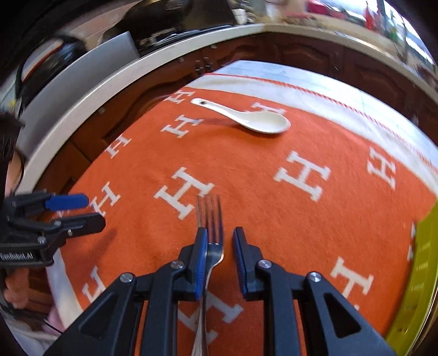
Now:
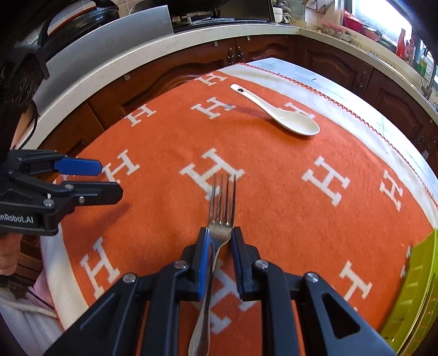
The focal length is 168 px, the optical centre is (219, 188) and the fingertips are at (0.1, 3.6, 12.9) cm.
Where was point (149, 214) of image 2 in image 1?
[132, 240]
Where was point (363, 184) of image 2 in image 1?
[346, 169]
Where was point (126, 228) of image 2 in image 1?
[115, 255]
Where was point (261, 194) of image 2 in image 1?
[232, 204]
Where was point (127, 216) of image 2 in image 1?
[115, 244]
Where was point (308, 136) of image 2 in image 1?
[278, 133]
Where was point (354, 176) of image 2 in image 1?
[335, 164]
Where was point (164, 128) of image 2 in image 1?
[139, 154]
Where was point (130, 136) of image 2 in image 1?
[110, 167]
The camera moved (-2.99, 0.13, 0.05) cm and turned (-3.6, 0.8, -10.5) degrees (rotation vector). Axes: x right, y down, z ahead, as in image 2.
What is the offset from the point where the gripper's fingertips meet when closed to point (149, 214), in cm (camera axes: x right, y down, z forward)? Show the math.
Match in image 1: (132, 240)
Lens distortion: too large to triangulate
Depth ≈ 14.3 cm
Right of the camera ≈ -6.4 cm
Down from the camera ≈ 2.4 cm
From the fingertips = (right, down, depth) − fingertips = (-6.4, 2.4, 14.3) − (0.1, 3.6, 12.9) = (-6.5, -1.2, 1.4) cm
Would the fingertips close on that exact spot? no
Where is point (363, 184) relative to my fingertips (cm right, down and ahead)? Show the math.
Match in image 1: (346, 169)
Lens distortion: too large to triangulate
Depth ≈ 13.8 cm
Right of the camera ≈ 16.2 cm
Down from the camera ≈ -0.5 cm
From the fingertips = (right, down, depth) − fingertips = (16.2, -0.5, 13.8) − (0.1, 3.6, 12.9) = (16.1, -4.1, 0.9) cm
Would the fingertips close on that exact spot? no
